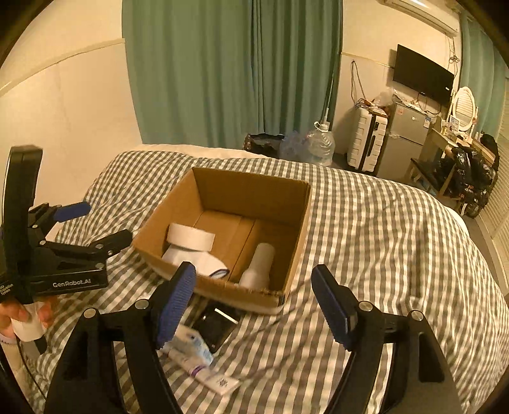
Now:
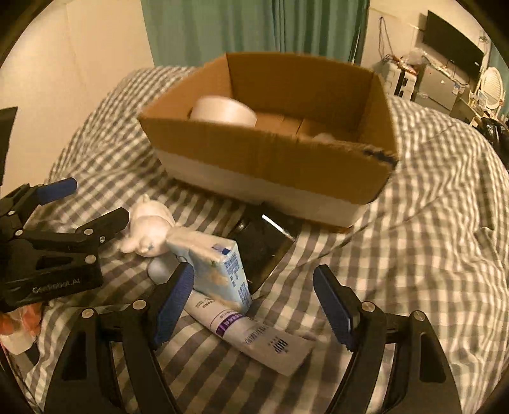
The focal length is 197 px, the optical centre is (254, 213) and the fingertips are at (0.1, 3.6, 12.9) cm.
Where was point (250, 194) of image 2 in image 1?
[209, 295]
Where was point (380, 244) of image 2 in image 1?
[296, 326]
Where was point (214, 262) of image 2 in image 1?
[187, 341]
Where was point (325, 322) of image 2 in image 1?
[255, 372]
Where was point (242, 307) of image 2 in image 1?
[206, 361]
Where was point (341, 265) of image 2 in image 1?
[268, 339]
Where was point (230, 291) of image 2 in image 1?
[198, 354]
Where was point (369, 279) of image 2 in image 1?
[286, 348]
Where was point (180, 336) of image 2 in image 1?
[172, 376]
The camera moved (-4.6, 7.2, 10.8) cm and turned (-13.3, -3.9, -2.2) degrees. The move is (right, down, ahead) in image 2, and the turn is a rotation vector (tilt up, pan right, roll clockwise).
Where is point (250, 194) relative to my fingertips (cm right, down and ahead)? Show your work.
Match in image 1: (209, 295)
Lens distortion: too large to triangulate
Depth by eye ~ 17.9 cm
Right of the camera = (x - centre x) * depth / focal length = (250 - 254) * 17.9 / 197 = -0.4 cm
Down from the camera = (y - centre y) * depth / focal length = (194 - 213) * 17.9 / 197 = -1.7 cm
From the fingertips = (right, down, depth) - fingertips = (-0.4, -1.7, 17.9) - (0.1, 3.6, 12.9) = (-0.5, -5.3, 5.0) cm
If I closed now, would that point be between the fingertips? no
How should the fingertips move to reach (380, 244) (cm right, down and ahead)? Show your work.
Match in image 1: (296, 326)
Lens distortion: too large to triangulate
Depth by eye ~ 15.5 cm
Right of the camera ~ 11.9 cm
Down from the camera ~ 2.9 cm
From the fingertips = (right, down, depth) - fingertips = (11.9, 2.9, 15.5) - (0.1, 3.6, 12.9) = (11.8, -0.7, 2.6) cm
If I closed now, would that point be between the fingertips? no
